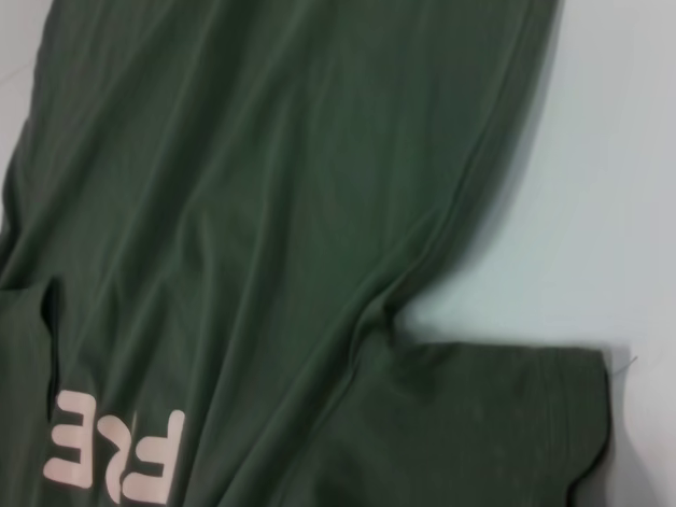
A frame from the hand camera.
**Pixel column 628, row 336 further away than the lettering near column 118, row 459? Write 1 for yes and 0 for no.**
0

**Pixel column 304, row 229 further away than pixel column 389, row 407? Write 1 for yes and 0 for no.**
1

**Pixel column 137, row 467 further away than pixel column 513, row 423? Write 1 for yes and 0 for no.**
1

